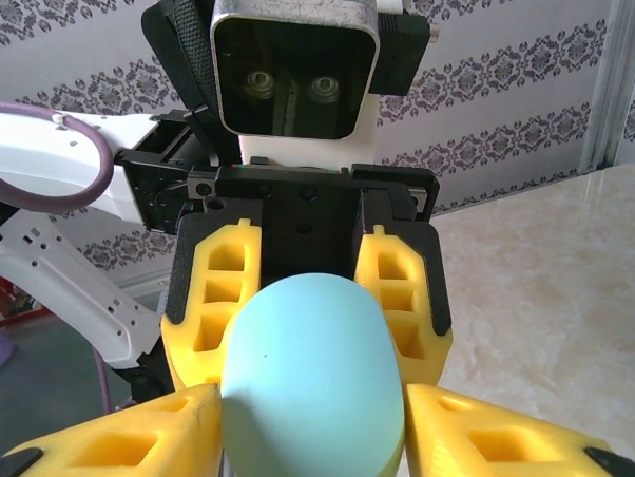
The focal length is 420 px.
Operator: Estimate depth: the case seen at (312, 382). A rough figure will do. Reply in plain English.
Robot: The case seen at (312, 382) sits 3 in from the camera.
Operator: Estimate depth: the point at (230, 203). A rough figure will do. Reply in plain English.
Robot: The point at (230, 203) sits 6 in from the camera.
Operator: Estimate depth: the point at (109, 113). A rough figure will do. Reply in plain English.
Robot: The point at (109, 113) sits 25 in from the camera.
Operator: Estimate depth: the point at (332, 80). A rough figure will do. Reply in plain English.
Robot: The point at (332, 80) sits 4 in from the camera.
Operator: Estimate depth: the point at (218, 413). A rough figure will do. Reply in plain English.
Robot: The point at (218, 413) sits 3 in from the camera.
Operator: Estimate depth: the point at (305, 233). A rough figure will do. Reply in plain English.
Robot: The point at (305, 233) sits 6 in from the camera.
